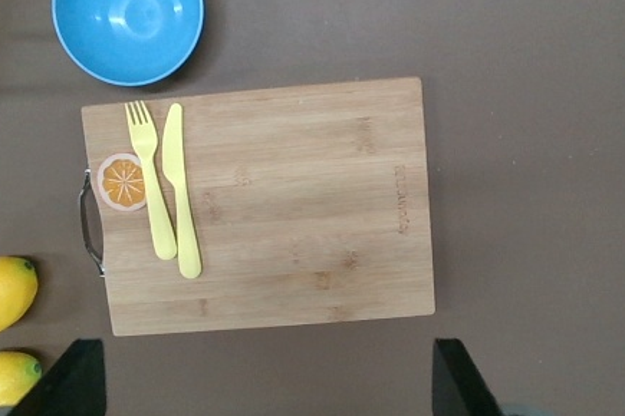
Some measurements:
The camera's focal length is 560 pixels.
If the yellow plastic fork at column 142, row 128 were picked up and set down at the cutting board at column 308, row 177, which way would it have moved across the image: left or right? Right
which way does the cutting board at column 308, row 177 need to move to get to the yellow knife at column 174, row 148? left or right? Left
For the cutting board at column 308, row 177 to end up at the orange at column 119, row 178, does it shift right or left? Left
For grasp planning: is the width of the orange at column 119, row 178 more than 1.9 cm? Yep
